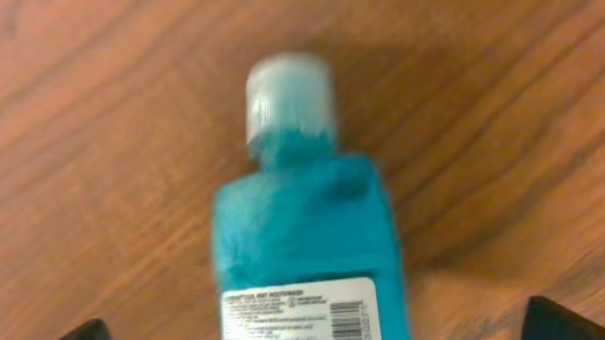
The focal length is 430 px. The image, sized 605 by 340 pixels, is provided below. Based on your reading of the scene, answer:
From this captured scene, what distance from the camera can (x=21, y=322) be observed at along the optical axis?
202 mm

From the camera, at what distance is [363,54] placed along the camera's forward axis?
0.187 meters

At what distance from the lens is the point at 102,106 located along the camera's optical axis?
221 mm

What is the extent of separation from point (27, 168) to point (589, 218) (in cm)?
25.7

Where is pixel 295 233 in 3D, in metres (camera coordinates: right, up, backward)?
(-0.002, -0.020, -0.137)

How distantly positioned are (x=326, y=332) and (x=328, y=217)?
0.036 metres

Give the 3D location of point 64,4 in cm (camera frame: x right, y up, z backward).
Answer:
(-13.6, 9.4, -24.8)

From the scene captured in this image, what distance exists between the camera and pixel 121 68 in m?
0.224

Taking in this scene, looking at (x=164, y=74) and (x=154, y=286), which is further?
(x=164, y=74)

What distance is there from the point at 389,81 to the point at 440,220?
0.061 meters

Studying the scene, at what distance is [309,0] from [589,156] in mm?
134

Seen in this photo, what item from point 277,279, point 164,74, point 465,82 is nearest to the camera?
point 277,279

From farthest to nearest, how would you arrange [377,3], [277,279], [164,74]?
[164,74]
[377,3]
[277,279]

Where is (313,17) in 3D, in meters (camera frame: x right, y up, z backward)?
(0.005, 0.069, -0.199)

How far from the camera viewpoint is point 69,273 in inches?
7.92

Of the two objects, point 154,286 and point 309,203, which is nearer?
point 309,203

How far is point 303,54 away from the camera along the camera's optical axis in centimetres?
19.5

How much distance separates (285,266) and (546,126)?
0.109 m

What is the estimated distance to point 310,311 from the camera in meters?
0.132

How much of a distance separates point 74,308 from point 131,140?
83 millimetres

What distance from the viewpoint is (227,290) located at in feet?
0.469

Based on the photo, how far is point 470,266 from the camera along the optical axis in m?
0.153

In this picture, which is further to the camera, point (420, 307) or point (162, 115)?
point (162, 115)
